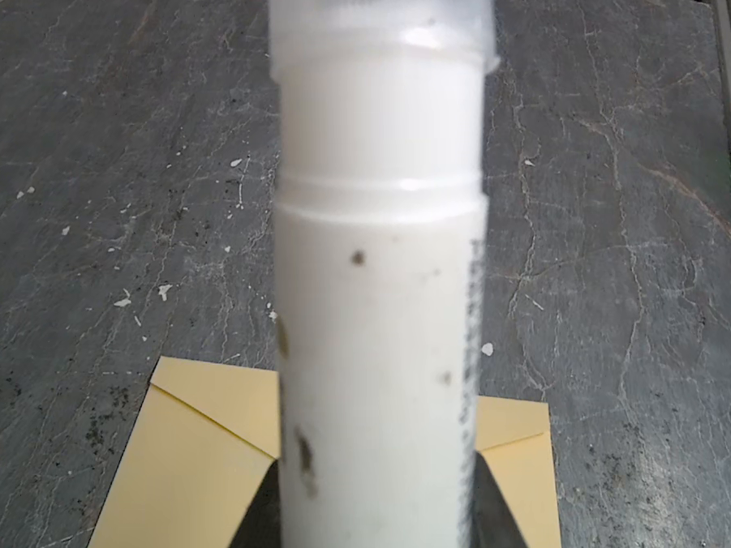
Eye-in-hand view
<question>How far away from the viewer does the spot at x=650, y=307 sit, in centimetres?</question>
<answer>34.7 cm</answer>
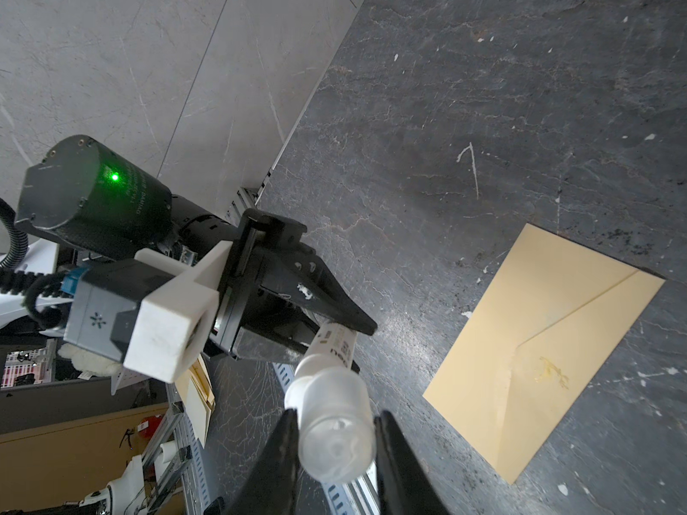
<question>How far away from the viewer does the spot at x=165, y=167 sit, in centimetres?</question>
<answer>60.6 cm</answer>
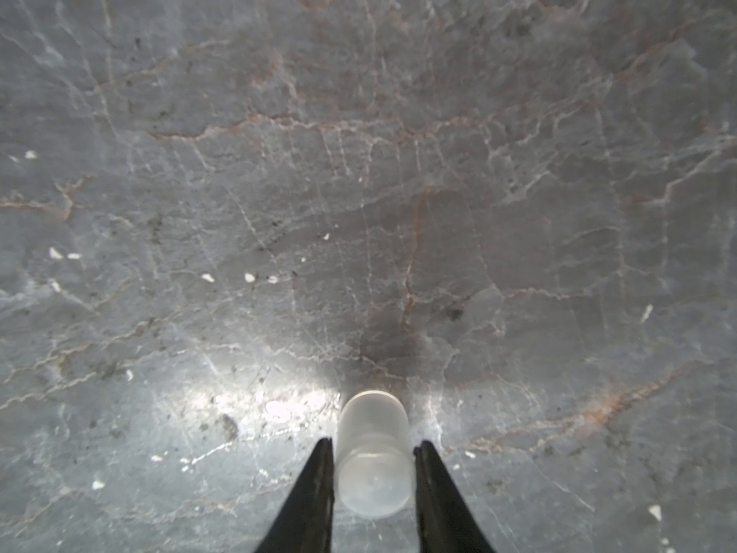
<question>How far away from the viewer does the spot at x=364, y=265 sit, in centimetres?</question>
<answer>10.2 cm</answer>
